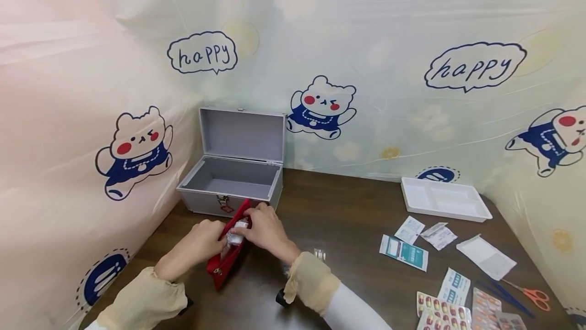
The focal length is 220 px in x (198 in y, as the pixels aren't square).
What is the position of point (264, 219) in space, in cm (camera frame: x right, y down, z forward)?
(-7.4, 12.5, 44.2)

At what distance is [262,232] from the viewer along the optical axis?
0.423 meters

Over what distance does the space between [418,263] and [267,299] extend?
378mm

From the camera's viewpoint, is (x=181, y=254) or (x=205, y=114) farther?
(x=205, y=114)

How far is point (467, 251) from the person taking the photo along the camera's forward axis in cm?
56.7

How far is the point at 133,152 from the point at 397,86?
0.614 metres

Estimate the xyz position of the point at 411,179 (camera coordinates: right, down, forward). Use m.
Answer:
(0.381, 0.057, 0.742)

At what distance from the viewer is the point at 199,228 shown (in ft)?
1.322

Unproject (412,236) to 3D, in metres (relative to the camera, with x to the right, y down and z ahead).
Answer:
(0.311, 0.224, 0.601)

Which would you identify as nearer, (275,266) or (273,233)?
(273,233)

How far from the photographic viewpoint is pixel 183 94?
580mm

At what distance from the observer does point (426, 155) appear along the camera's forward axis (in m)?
0.670

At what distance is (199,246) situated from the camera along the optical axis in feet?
1.238

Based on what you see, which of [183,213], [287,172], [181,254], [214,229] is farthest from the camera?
[287,172]

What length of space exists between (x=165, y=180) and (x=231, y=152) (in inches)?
8.03

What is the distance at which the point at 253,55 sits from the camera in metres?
0.548

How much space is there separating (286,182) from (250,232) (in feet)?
1.262

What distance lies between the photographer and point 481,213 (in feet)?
2.104

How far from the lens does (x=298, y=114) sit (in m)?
0.627

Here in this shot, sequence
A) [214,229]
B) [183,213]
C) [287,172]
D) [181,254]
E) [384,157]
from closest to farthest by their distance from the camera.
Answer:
[181,254]
[214,229]
[183,213]
[384,157]
[287,172]

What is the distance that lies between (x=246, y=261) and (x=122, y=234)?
0.288 metres

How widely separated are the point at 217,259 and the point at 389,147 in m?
0.566

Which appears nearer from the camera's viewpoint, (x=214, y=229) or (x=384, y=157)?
(x=214, y=229)
